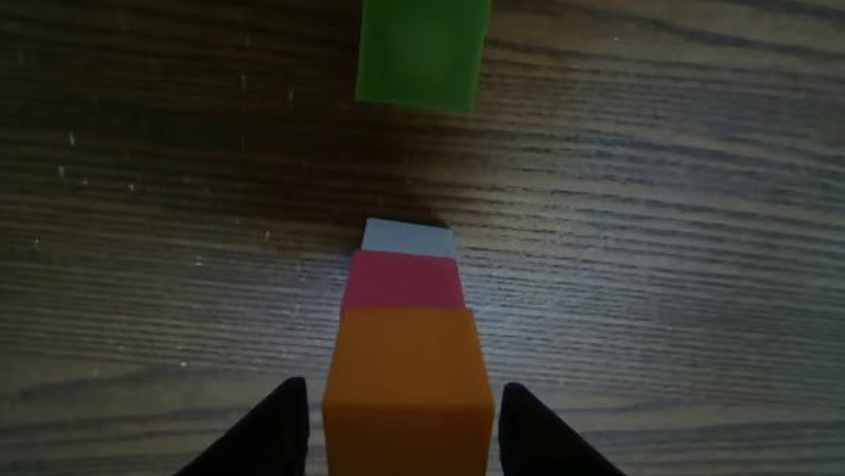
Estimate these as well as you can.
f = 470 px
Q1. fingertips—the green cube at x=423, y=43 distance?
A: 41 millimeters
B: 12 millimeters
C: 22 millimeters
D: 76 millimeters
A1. D

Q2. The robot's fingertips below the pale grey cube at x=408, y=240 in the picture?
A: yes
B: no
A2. A

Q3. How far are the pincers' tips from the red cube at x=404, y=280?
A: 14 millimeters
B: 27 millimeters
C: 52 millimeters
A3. B

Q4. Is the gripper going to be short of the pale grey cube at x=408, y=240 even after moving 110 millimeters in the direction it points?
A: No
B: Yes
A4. A

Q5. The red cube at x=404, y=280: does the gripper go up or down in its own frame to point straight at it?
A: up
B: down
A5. A

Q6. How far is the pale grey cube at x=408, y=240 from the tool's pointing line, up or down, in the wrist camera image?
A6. 15 millimeters up

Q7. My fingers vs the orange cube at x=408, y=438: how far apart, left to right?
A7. 3 millimeters to the right

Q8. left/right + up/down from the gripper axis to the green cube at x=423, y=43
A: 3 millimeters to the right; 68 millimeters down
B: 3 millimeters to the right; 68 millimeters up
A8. B

